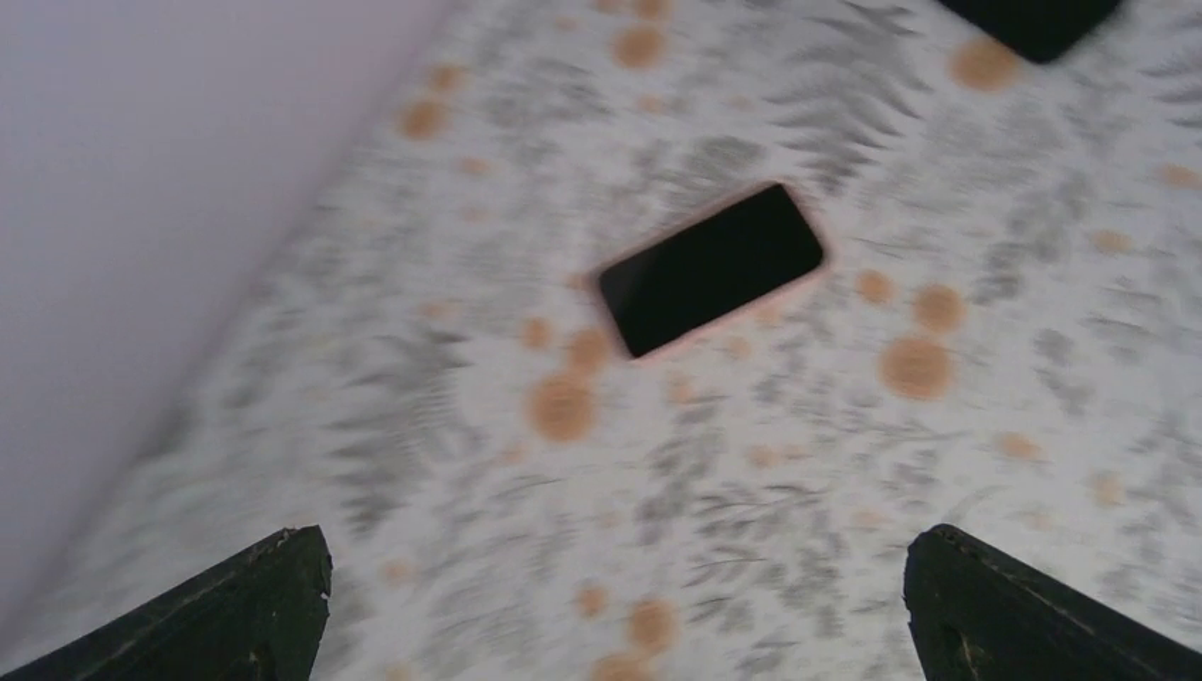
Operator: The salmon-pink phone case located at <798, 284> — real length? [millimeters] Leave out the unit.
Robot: 156
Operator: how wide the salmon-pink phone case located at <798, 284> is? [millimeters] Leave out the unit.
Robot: 77
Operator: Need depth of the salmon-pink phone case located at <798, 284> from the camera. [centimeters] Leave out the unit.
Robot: 39.4
